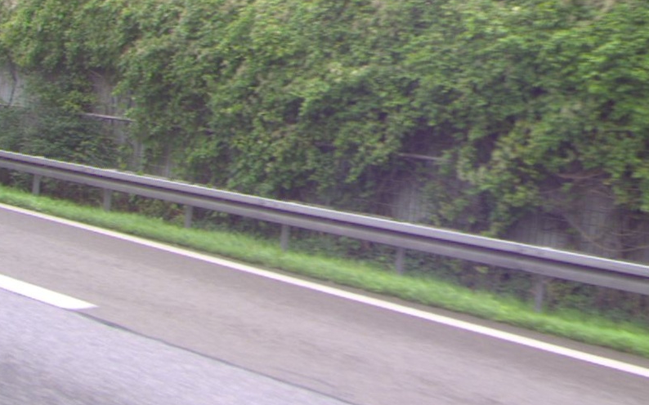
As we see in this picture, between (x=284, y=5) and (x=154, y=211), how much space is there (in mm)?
4839

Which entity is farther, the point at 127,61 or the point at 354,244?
the point at 127,61

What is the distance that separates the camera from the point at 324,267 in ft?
34.2

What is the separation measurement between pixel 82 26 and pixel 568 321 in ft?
38.4

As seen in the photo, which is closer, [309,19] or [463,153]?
[463,153]

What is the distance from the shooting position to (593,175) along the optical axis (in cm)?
1053

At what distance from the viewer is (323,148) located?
13886 millimetres

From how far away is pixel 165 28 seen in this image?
15.0 metres

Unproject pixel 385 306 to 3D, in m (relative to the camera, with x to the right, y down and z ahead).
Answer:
(0.68, 1.08, 8.79)

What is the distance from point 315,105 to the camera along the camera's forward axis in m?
12.7

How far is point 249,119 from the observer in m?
14.0

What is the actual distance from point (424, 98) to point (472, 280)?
267 centimetres

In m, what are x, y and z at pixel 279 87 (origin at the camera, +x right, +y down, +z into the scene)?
(-0.71, -1.83, 13.47)

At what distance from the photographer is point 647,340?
788 cm

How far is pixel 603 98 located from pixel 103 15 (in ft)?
33.4

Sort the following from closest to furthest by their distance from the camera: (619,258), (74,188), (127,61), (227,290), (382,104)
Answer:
(227,290)
(619,258)
(382,104)
(127,61)
(74,188)

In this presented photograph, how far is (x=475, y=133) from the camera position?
1116 centimetres

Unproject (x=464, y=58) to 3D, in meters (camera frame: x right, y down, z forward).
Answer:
(1.99, -1.97, 11.20)

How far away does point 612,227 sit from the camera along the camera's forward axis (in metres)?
10.5

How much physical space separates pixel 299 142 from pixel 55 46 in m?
6.74

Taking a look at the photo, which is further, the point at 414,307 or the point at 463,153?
the point at 463,153

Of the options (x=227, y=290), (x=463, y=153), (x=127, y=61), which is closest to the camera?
(x=227, y=290)

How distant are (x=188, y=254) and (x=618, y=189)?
5.71 metres
